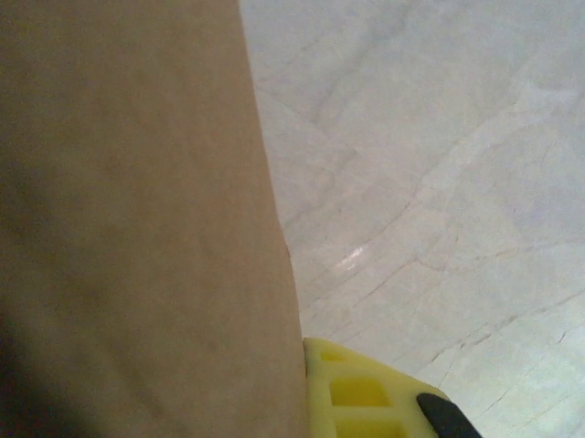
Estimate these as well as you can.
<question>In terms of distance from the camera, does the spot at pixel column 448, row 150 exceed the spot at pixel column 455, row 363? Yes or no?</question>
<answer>no</answer>
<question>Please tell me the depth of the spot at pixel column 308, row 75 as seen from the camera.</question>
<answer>5.4 inches</answer>
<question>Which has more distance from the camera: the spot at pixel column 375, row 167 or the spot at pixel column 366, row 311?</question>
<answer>the spot at pixel column 366, row 311</answer>
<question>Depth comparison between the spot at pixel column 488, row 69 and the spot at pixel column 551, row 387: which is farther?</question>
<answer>the spot at pixel column 551, row 387</answer>
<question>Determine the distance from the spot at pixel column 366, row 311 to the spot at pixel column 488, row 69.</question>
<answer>4.9 inches</answer>
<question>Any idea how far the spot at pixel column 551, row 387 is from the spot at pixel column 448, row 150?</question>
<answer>7.6 inches</answer>
